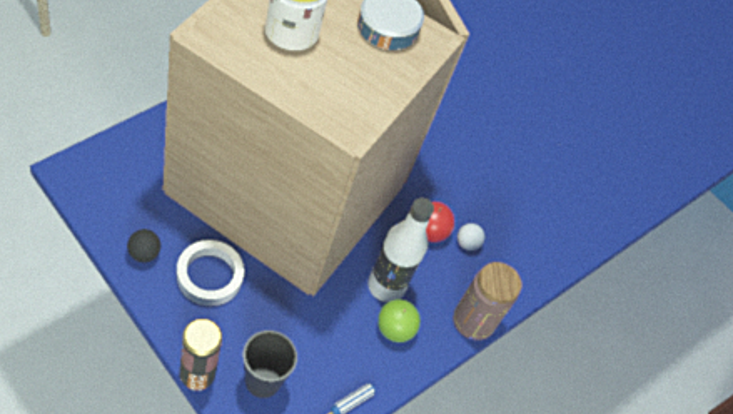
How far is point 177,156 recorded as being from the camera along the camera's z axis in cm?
142.7

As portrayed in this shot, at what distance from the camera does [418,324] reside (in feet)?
4.760

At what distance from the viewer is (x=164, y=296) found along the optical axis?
1437 mm

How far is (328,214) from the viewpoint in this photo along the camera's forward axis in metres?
1.304

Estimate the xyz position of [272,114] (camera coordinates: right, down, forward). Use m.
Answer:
(-0.119, -0.118, 1.217)

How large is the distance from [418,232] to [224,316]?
1.058 ft

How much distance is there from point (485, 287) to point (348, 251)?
0.787 ft

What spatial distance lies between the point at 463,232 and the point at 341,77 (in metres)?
0.426

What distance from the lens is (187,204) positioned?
1.514 m

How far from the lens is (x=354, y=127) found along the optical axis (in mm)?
1208

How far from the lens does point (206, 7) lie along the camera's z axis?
1.267 meters

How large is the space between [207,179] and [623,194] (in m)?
0.740

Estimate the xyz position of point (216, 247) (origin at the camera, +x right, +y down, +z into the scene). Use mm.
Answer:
(-232, 63, 1473)

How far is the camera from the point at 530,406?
227.3cm

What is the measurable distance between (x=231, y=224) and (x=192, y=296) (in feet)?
0.422

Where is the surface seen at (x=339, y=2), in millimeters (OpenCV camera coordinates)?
(-37, -281, 1319)

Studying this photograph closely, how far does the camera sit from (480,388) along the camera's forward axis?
227.1cm
